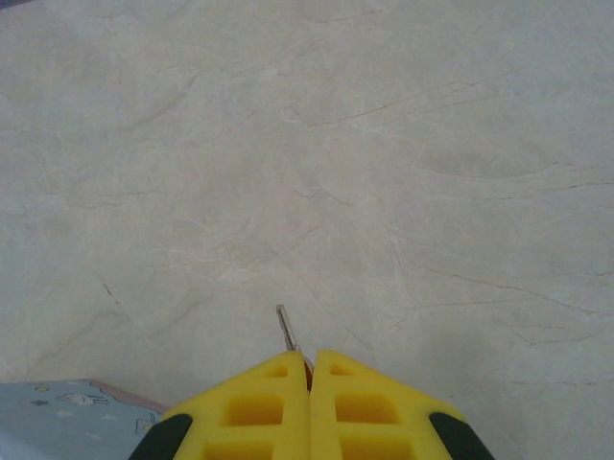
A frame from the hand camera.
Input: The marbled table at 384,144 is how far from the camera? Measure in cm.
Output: Around 18cm
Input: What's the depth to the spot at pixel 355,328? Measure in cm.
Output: Around 16cm
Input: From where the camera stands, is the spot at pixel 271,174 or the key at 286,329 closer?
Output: The key at 286,329
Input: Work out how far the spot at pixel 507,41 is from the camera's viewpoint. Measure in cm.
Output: Around 17cm
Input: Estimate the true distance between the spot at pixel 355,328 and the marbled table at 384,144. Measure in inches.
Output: Around 3in
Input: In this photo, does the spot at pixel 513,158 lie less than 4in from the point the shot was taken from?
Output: No
